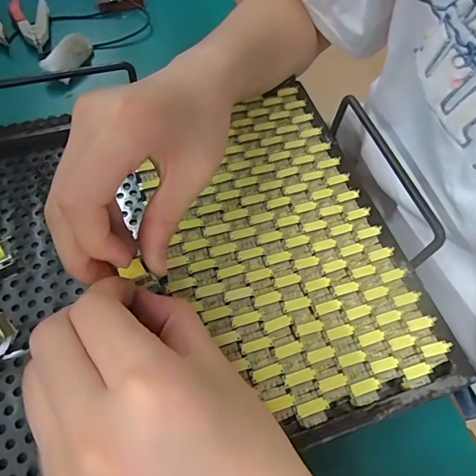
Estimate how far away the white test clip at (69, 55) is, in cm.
38.0
